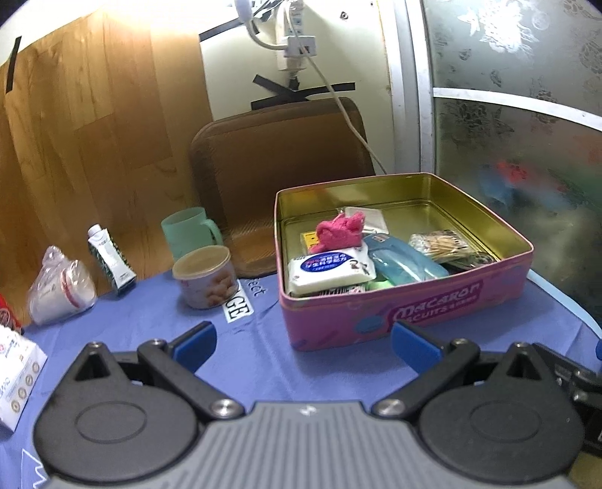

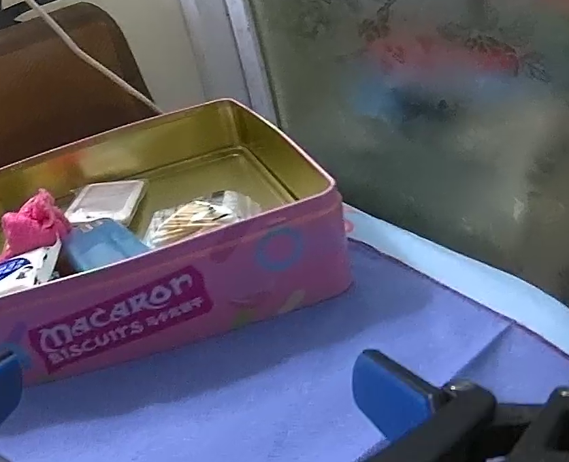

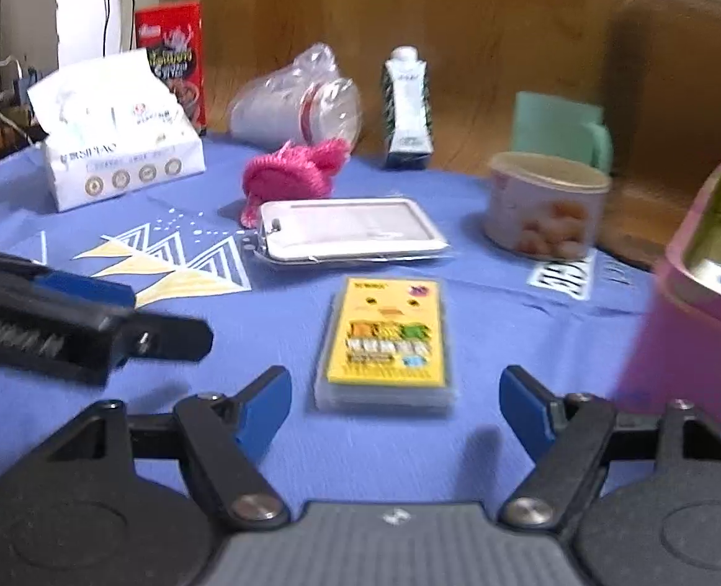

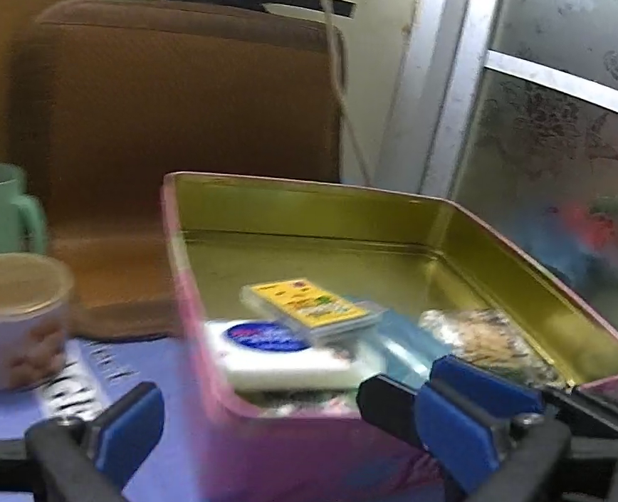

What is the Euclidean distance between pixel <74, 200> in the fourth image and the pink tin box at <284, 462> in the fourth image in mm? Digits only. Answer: 322
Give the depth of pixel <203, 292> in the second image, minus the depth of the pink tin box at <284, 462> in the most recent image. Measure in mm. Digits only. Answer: 55
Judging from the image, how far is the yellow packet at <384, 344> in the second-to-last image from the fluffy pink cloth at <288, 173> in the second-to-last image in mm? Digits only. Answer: 162
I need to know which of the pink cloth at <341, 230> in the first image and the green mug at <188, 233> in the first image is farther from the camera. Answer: green mug
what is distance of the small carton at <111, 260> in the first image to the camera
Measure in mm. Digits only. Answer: 402
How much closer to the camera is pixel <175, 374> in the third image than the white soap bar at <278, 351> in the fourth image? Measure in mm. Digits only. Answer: 107
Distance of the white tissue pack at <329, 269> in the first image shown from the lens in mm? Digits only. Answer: 319
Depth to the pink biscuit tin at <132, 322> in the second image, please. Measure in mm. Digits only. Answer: 265
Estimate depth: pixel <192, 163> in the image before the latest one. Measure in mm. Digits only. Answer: 412
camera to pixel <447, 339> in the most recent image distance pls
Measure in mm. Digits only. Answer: 357
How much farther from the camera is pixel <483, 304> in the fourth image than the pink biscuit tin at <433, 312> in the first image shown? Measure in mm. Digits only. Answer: 224
